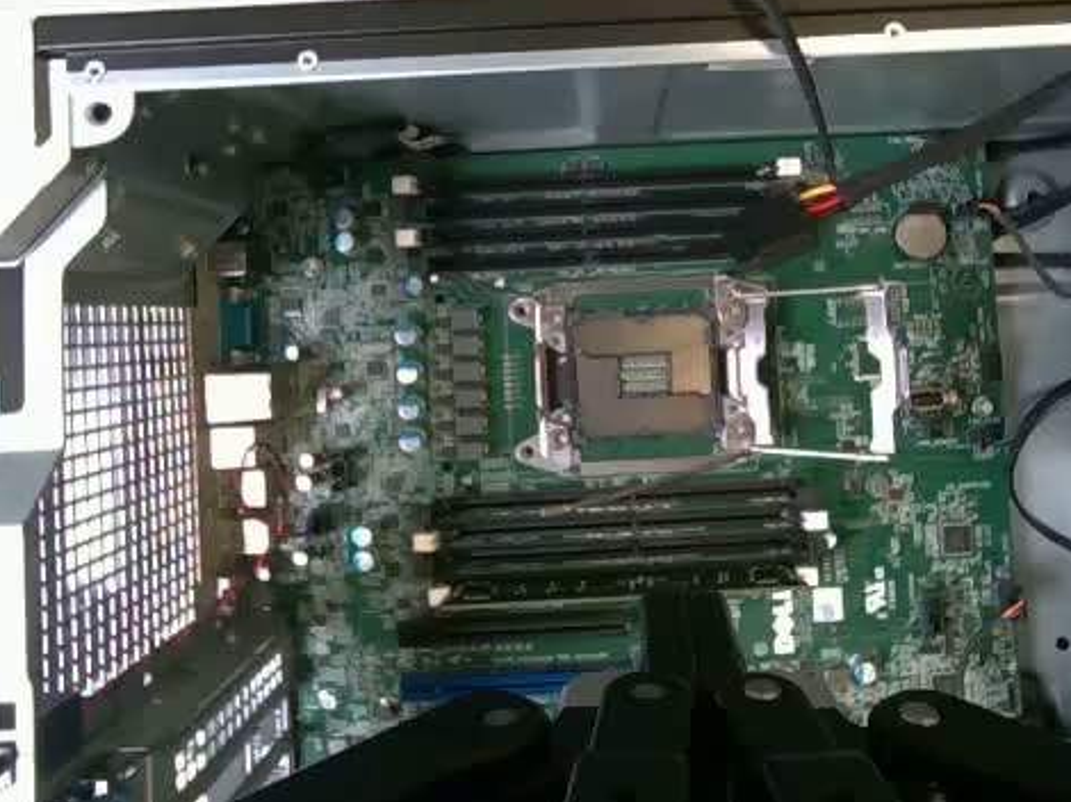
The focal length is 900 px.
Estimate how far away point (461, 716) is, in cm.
10.0
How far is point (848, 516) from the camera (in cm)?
35.3
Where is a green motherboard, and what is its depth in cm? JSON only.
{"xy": [513, 338], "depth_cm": 35.4}
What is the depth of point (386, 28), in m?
0.208
